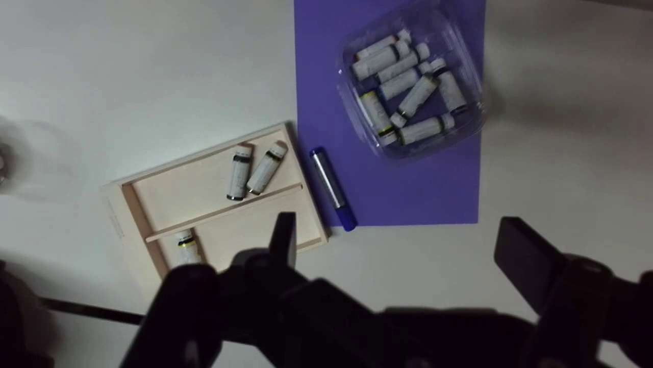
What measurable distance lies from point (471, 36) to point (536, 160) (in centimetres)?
19.7

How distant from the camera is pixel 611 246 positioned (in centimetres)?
54.8

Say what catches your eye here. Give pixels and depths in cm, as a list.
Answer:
- wooden box (173,204): 55.2 cm
- tubes (240,172): 52.0 cm
- marker (331,184): 52.7 cm
- table (102,77): 53.4 cm

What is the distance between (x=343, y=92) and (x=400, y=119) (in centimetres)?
8.8

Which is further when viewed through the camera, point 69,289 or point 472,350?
point 69,289

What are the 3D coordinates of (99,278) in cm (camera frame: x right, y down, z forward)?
(-35.3, 14.3, 57.5)

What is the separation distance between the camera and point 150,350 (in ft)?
0.26

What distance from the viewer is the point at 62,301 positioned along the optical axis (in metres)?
0.58

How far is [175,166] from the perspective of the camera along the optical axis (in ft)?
1.76

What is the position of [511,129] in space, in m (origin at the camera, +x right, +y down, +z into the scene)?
(0.258, -0.079, 0.529)

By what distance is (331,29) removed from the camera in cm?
51.5

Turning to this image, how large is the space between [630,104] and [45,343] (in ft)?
3.09

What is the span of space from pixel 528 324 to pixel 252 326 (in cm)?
7.8

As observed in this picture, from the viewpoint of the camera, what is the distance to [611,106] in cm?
52.1

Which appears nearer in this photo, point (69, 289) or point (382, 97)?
point (382, 97)

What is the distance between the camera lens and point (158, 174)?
54.7 cm

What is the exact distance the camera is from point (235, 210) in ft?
1.78

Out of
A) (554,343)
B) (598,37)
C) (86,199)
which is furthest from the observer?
(86,199)
